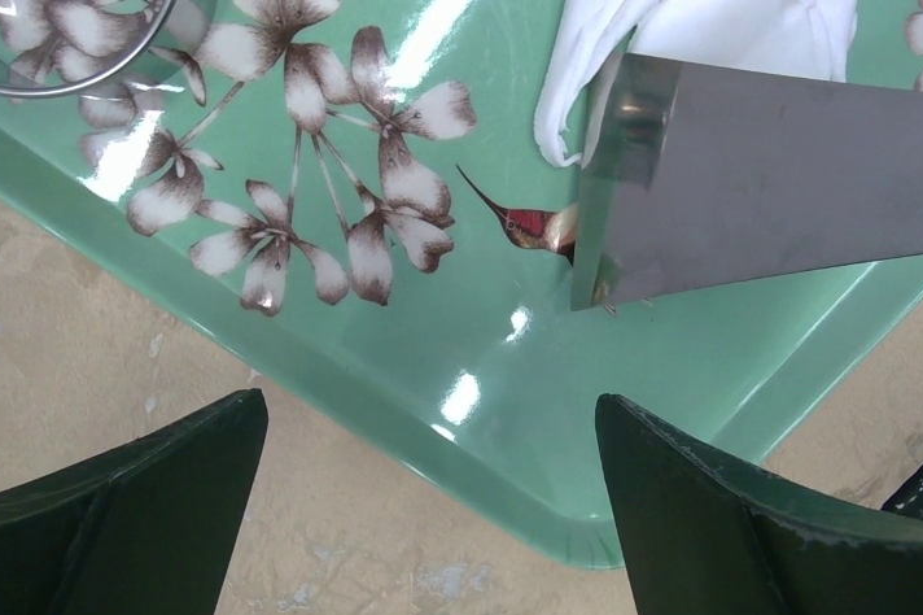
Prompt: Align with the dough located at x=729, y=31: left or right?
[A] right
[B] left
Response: A

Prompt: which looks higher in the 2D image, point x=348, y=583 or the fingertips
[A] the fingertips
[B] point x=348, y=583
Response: A

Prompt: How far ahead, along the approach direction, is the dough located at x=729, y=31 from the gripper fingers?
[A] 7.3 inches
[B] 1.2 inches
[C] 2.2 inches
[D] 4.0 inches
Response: D

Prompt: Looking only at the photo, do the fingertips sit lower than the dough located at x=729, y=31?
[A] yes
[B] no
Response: A

